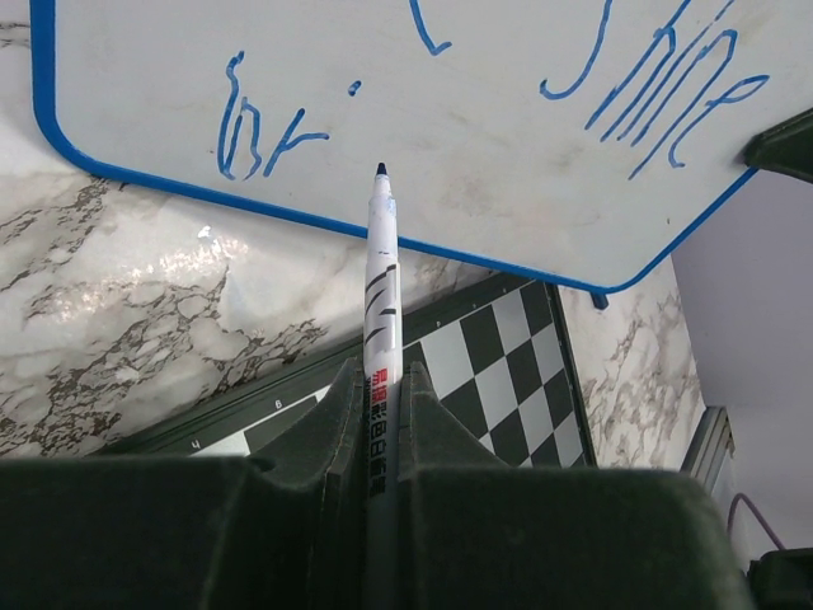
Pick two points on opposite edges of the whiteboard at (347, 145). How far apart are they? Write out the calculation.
Actual size ~ 28.8 cm
Edge pixels: (53, 145), (743, 145)
Apparent size = 743 - 53 = 690 px
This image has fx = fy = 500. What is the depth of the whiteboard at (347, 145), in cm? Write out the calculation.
Distance from the camera = focal length * actual size / apparent size = 500 * 28.8 / 690 = 20.9 cm
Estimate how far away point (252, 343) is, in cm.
21.9
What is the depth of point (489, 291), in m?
0.316
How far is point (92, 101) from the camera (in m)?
0.158
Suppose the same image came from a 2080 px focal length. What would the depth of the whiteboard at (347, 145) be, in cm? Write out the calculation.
Distance from the camera = focal length * actual size / apparent size = 2080 * 28.8 / 690 = 86.8 cm
